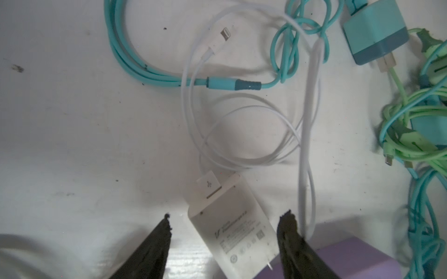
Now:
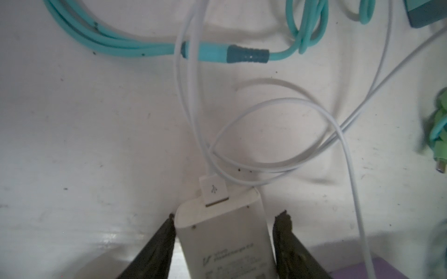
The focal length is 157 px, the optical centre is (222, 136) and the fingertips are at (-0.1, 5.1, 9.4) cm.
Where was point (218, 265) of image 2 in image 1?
[227, 234]
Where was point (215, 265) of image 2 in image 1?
[224, 235]
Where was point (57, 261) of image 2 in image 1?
[106, 238]
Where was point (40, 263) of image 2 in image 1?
[93, 240]
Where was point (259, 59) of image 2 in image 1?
[255, 87]
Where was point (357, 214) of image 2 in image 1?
[333, 200]
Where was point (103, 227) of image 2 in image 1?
[143, 210]
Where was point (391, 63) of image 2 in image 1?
[345, 88]
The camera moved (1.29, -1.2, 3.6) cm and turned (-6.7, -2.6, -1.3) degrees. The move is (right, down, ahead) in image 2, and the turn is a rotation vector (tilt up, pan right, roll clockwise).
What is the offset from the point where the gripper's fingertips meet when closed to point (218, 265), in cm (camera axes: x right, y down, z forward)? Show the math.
Same point in image 1: (227, 234)
Lens distortion: small
With the camera's turn undone = (227, 234) rotated by (6.7, 2.6, 1.3) degrees = (232, 210)
Shift in y = 210 - 265 = -55 px
Pixels from centre = 210 - 136 = 74 px
Depth = (focal length × move down - pixels from centre × move ahead) / shift = (157 × (-1.2) - 74 × 3.6) / (-55) = (-188.4 - 266.4) / (-55) = -454.8 / (-55) = 8.3 cm
Right of the camera ≈ -0.2 cm
Down from the camera ≈ 6.4 cm
From the fingertips = (right, down, depth) - fingertips = (-0.2, 6.4, 8.3) - (-0.1, 5.1, 9.4) = (-0.1, 1.3, -1.1) cm
Between the fingers? yes
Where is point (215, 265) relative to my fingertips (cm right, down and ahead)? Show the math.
Same point in image 1: (224, 235)
Lens distortion: small
With the camera's turn undone = (224, 235) rotated by (6.7, 2.6, 1.3) degrees = (229, 211)
Shift in y = 211 - 265 = -54 px
Pixels from centre = 211 - 136 = 75 px
Depth = (focal length × move down - pixels from centre × move ahead) / shift = (157 × (-1.2) - 75 × 3.6) / (-54) = (-188.4 - 270) / (-54) = -458.4 / (-54) = 8.5 cm
Right of the camera ≈ -0.4 cm
Down from the camera ≈ 6.5 cm
From the fingertips = (right, down, depth) - fingertips = (-0.4, 6.5, 8.5) - (-0.1, 5.1, 9.4) = (-0.3, 1.4, -0.9) cm
Between the fingers? yes
